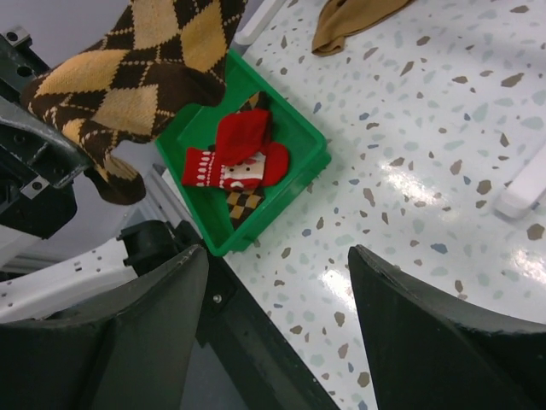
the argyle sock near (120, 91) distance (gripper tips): 13.9 cm
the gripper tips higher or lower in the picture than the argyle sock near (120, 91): lower
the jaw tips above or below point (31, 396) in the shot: above
